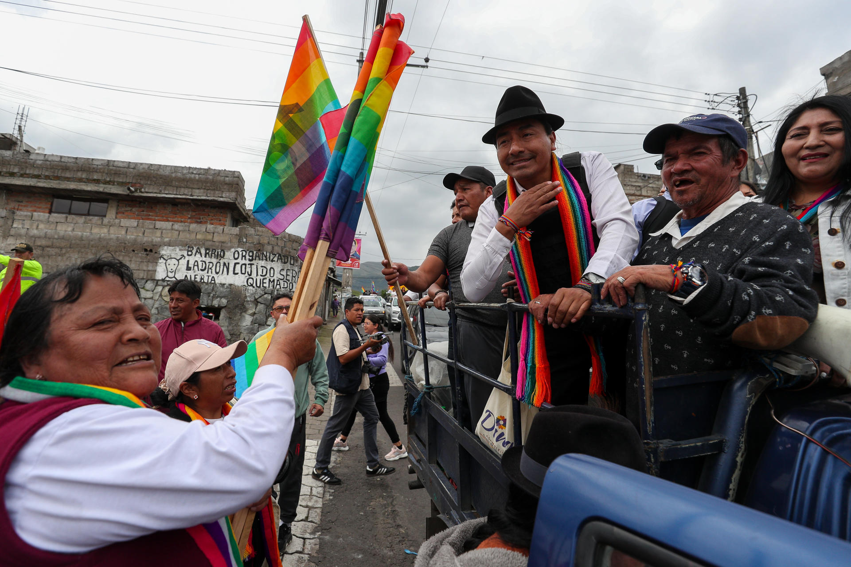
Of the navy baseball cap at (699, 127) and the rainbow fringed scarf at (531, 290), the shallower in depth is the navy baseball cap.
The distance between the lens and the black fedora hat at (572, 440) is 0.97 m.
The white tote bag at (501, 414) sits 1.55 m from the camera.
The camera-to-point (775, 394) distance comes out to 1.16 m.
